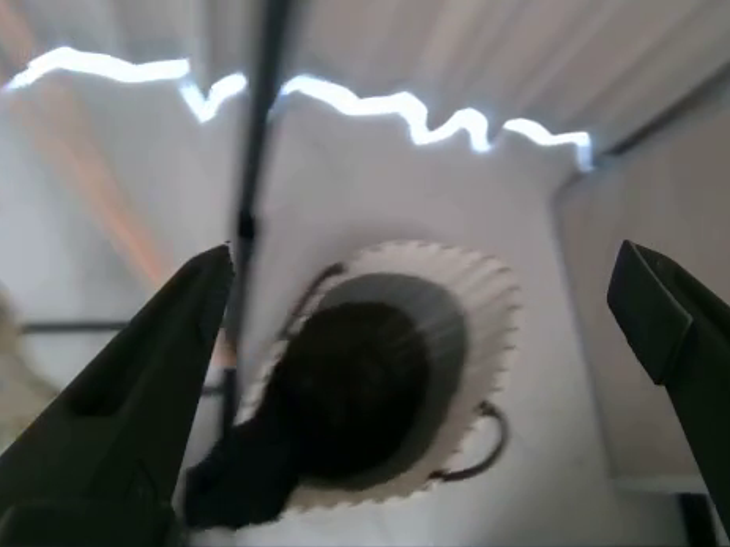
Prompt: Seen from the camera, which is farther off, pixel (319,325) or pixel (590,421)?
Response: pixel (590,421)

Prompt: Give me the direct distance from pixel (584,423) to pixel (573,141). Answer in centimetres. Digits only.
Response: 83

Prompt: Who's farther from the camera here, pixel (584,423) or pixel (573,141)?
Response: pixel (573,141)

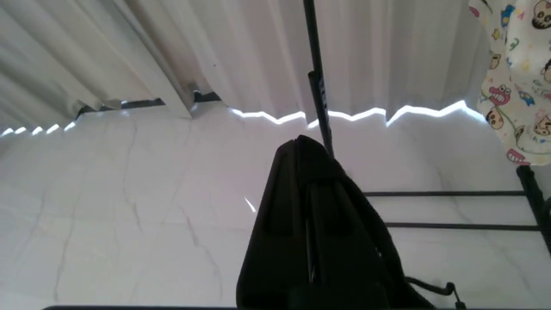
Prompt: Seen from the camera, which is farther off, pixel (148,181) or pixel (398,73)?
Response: pixel (148,181)

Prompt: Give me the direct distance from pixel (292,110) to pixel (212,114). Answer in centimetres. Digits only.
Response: 53

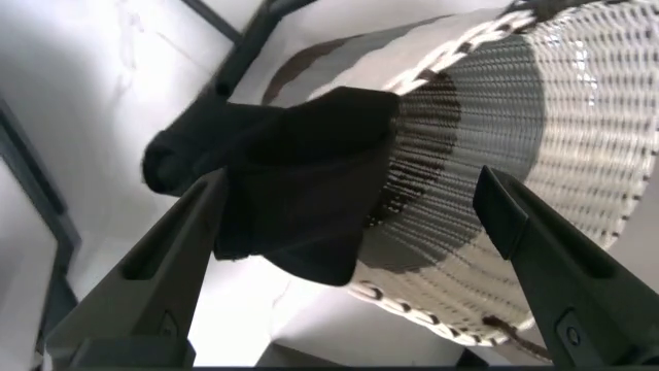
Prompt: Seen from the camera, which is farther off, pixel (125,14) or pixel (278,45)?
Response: pixel (278,45)

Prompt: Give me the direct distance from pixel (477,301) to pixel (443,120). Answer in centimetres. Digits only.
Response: 39

